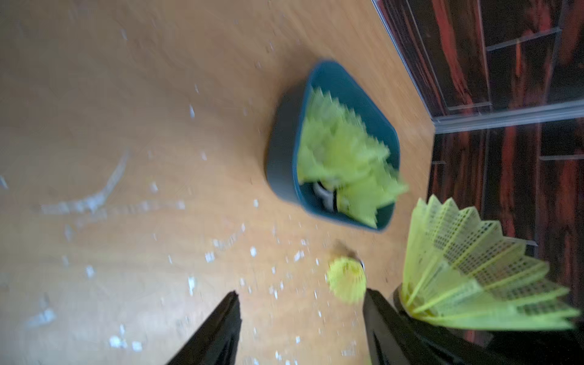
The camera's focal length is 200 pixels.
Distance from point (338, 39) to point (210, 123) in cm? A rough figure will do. approx. 27 cm
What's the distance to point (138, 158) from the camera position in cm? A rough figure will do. approx. 16 cm
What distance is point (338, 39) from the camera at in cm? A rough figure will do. approx. 34 cm
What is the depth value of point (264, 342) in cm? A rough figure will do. approx. 26 cm
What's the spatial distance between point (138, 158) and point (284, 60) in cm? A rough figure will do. approx. 20 cm
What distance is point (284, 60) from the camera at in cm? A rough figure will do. approx. 26 cm
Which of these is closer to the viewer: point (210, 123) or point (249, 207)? point (210, 123)
